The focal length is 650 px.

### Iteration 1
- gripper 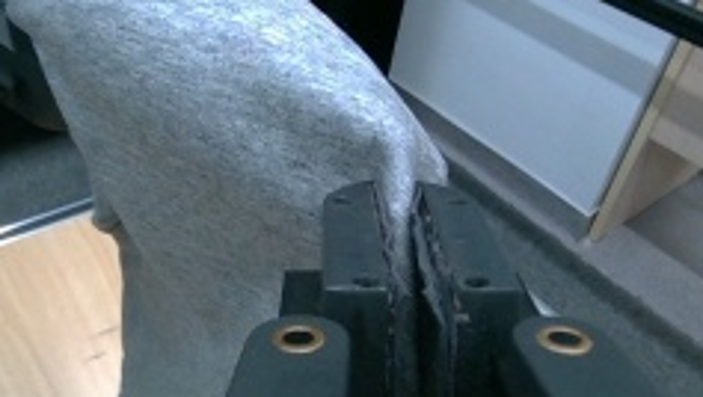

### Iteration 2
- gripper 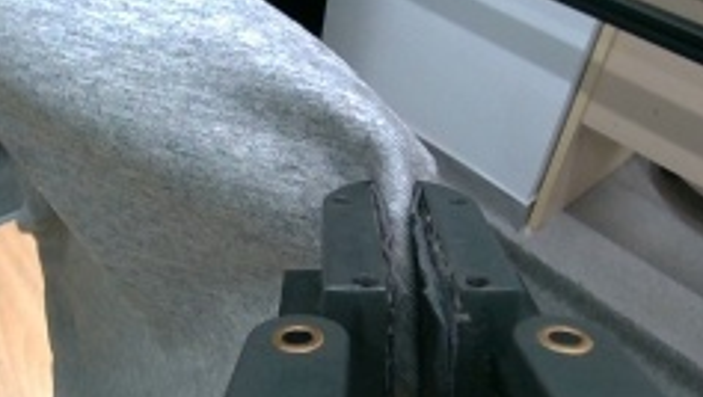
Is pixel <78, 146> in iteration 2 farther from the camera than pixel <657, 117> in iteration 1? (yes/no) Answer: No
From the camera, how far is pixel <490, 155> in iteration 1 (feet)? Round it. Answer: 6 ft

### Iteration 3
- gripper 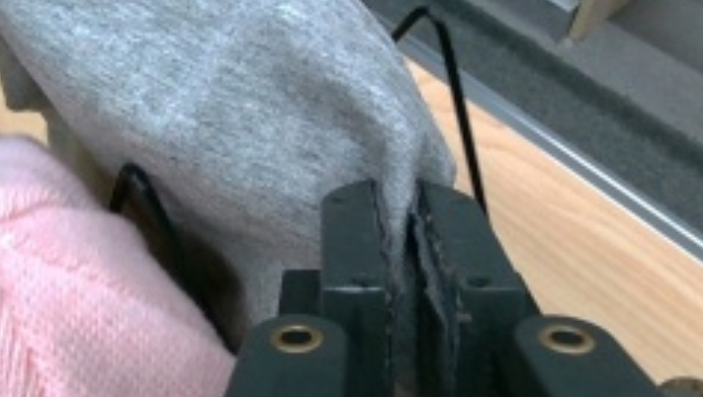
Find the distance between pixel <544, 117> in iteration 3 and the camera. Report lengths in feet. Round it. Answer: 4 ft
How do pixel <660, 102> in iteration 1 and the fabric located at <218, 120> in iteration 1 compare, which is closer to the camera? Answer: The fabric located at <218, 120> in iteration 1
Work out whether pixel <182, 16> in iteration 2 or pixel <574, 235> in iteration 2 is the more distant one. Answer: Pixel <574, 235> in iteration 2
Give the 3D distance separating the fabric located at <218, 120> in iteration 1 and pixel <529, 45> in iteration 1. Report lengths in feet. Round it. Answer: 5 ft
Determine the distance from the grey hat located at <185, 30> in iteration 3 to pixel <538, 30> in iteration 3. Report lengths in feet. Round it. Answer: 5 ft
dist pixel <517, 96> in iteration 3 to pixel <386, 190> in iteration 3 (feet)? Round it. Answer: 4 ft
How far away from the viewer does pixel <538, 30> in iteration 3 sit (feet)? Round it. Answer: 5 ft
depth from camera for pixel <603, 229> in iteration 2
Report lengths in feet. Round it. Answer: 5 ft
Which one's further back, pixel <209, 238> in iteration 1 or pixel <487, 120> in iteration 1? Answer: Pixel <487, 120> in iteration 1
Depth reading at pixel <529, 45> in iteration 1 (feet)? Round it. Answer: 5 ft
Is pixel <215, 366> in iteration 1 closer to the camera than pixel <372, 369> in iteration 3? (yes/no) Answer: No
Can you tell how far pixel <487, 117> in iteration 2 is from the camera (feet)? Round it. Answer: 5 ft
